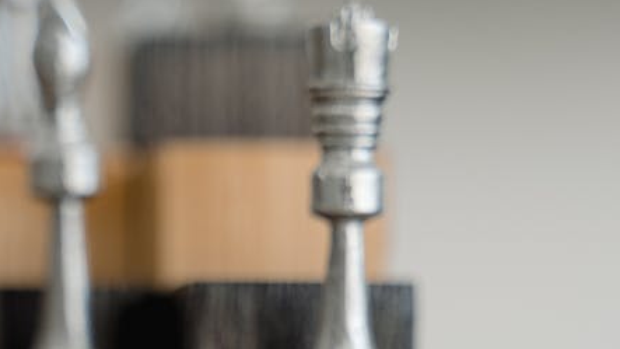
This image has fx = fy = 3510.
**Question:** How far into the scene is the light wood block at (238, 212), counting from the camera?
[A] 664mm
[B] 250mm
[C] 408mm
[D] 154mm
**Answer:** A

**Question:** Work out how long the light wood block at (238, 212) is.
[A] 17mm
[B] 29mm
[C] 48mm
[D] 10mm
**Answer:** C

